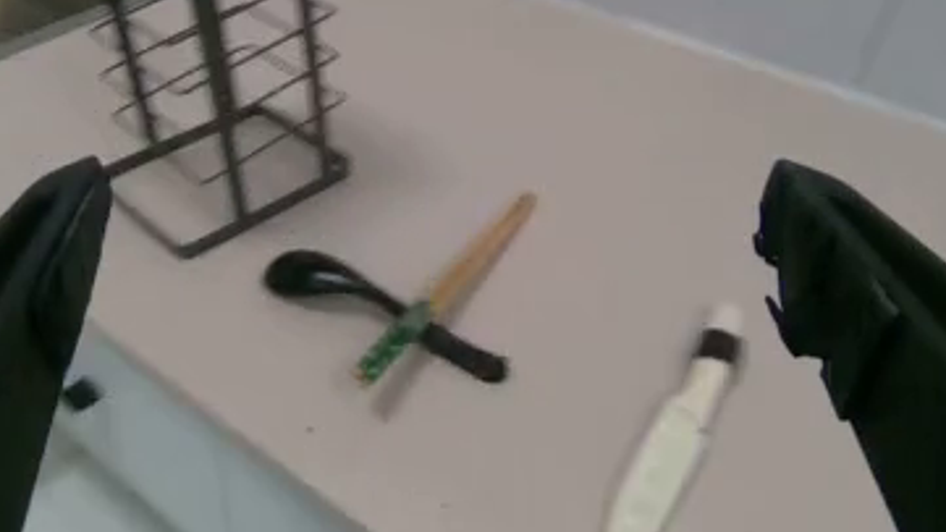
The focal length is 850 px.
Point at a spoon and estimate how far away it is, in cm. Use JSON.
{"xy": [313, 276], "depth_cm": 52.2}
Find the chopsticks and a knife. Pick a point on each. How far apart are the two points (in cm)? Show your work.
Chopsticks: at (449, 286), depth ≈ 52.7 cm
Knife: at (672, 446), depth ≈ 44.6 cm
Difference across the image ≈ 13.6 cm
Depth difference = 52.7 - 44.6 = 8.1 cm
Straight-line distance = √(difference across the image² + depth difference²) = √(13.6² + 8.1²) = 15.8 cm
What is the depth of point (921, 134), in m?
0.725
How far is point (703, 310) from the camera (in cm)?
54.1
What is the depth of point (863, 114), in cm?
74.9
